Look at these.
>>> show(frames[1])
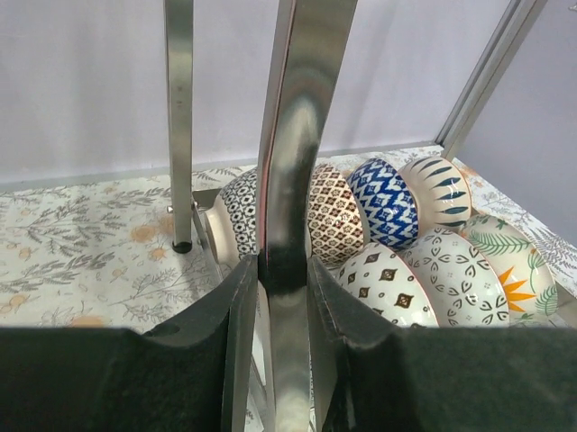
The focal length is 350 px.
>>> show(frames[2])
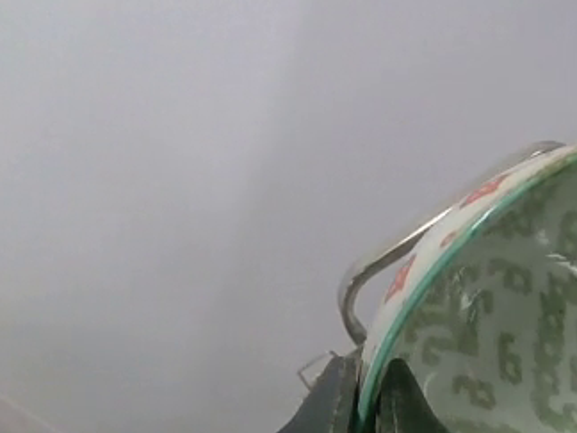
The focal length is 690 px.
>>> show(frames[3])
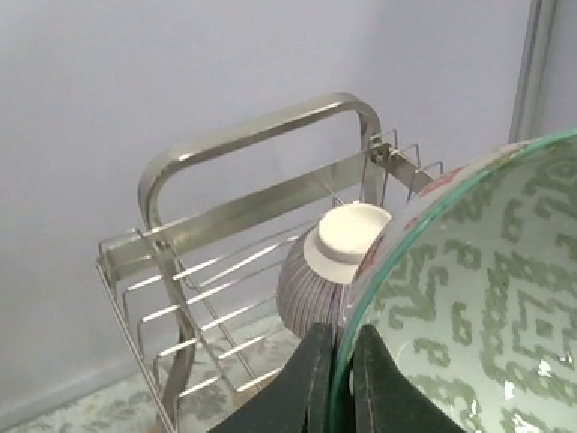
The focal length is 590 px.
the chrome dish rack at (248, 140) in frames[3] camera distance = 0.441 meters.
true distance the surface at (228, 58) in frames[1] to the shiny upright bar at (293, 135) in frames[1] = 0.427 meters.
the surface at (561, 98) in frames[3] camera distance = 0.832 meters.
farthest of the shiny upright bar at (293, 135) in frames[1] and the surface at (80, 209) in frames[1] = The surface at (80, 209) in frames[1].
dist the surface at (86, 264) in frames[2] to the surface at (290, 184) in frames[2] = 0.213 meters.
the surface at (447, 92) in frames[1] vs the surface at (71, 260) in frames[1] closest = The surface at (71, 260) in frames[1].
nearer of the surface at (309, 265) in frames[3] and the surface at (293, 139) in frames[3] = The surface at (309, 265) in frames[3].
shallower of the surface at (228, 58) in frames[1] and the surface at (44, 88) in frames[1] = The surface at (44, 88) in frames[1].
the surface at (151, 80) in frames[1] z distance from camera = 0.455 meters.
